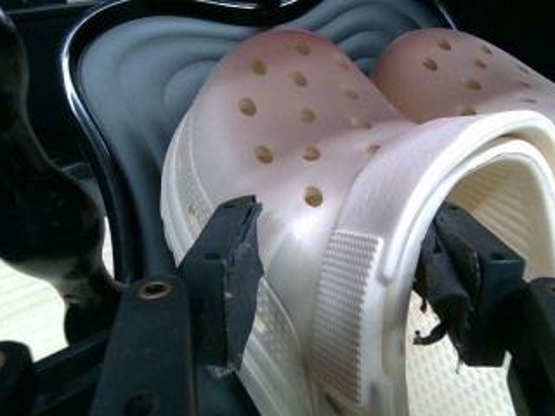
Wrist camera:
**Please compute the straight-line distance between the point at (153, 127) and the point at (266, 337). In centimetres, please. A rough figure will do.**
roughly 17cm

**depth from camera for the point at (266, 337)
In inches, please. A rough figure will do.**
roughly 4in

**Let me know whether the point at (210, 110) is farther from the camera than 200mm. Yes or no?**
no

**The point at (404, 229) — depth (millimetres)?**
roughly 76mm

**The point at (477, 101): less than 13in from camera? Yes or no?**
yes

